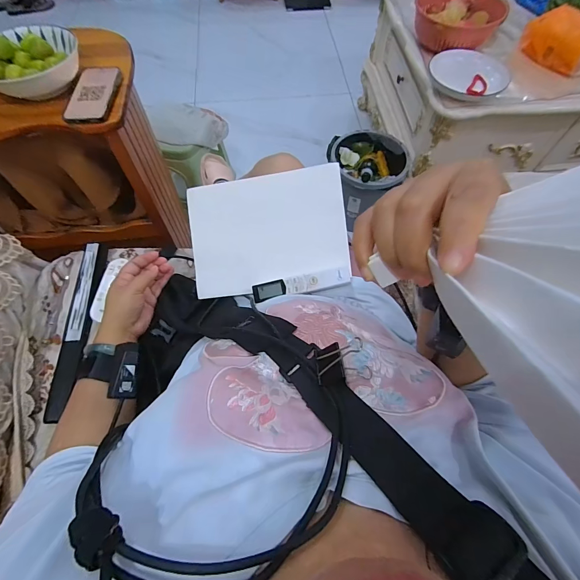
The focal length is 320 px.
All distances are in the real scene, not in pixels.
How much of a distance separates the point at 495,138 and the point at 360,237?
3.614ft

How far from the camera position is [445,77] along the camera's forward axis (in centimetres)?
88.9

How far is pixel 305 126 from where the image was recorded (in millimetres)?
1784

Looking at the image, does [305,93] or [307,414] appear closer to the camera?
[307,414]

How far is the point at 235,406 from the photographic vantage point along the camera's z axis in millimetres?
268

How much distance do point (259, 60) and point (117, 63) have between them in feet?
5.860

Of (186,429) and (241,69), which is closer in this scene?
(186,429)

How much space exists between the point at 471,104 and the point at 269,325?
918 millimetres

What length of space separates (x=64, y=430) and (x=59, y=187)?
0.579m

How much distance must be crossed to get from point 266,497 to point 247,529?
0.85 inches

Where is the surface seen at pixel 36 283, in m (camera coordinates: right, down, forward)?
(-0.467, -0.011, 0.586)

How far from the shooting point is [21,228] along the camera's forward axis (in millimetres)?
793

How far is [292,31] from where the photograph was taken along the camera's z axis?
2219 mm

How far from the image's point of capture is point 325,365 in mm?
297

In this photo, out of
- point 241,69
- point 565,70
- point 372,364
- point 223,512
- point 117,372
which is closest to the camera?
point 223,512

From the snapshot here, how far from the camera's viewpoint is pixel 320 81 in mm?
1916

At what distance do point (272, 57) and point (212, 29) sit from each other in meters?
0.475

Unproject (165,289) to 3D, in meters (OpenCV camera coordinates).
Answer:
(-0.216, -0.001, 0.552)

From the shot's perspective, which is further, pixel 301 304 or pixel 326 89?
pixel 326 89

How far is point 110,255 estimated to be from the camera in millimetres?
660

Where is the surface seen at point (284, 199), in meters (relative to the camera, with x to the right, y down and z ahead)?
(-0.009, -0.149, 0.522)

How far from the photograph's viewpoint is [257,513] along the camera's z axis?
0.661ft

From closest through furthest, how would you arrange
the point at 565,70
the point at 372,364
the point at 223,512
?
the point at 223,512 < the point at 372,364 < the point at 565,70
